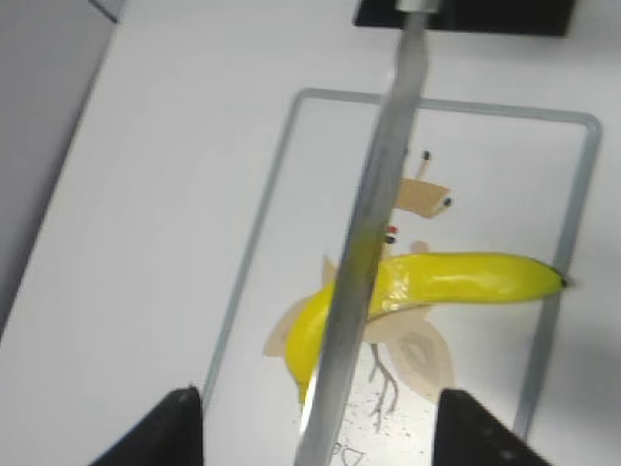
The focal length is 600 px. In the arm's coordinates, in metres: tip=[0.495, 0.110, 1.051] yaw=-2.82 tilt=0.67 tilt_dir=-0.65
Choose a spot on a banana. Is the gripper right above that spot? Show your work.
Banana: at (461, 277)
Spot straight below the gripper: (493, 402)
Gap right in the image ≈ -0.012 m
Gap up in the image ≈ 0.076 m
Image right, in the arm's axes = (cos(yaw), sin(yaw)) = (cos(-2.82), sin(-2.82)) = (-0.949, -0.316)
Image up, in the arm's axes = (-sin(yaw), cos(yaw)) = (0.316, -0.949)
Move = gap right * image right + gap up * image up = -0.012 * (-0.949, -0.316) + 0.076 * (0.316, -0.949) = (0.035, -0.068) m
Goal = tip + move = (0.495, 0.110) + (0.035, -0.068) = (0.530, 0.042) m
Distance to move = sqrt(0.035^2 + (-0.068)^2) = 0.076 m
Lined up (within 0.02 m)? 0.076 >= 0.02, so no
